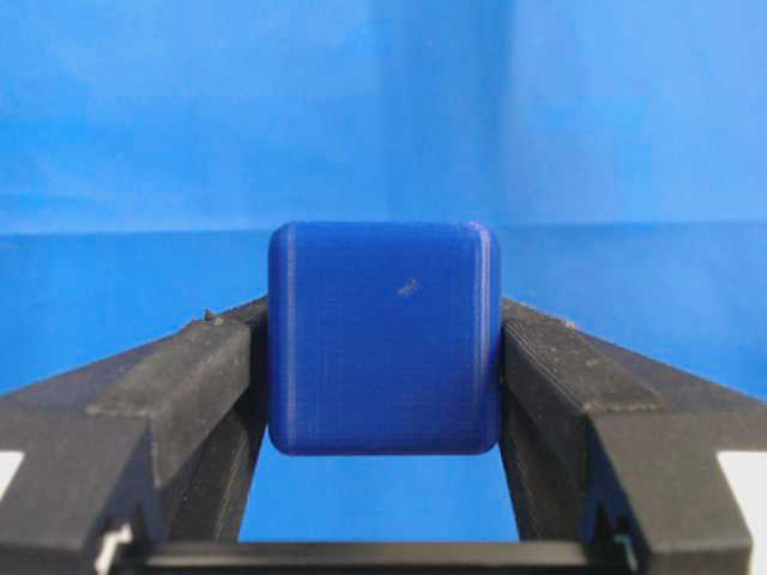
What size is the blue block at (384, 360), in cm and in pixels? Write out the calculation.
Actual size ≈ 4.1 cm
Endpoints: (384, 223), (384, 454)
Size in the image = 454 − 223 = 231 px
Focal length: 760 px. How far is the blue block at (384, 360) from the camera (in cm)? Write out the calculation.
Depth = focal length × actual size ÷ size in the image = 760 × 4.1 ÷ 231 = 13.5 cm
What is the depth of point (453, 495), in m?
0.367
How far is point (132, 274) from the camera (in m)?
0.378
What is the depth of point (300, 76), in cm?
39.5
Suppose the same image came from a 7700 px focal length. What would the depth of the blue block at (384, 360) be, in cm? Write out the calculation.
Depth = focal length × actual size ÷ size in the image = 7700 × 4.1 ÷ 231 = 136.7 cm
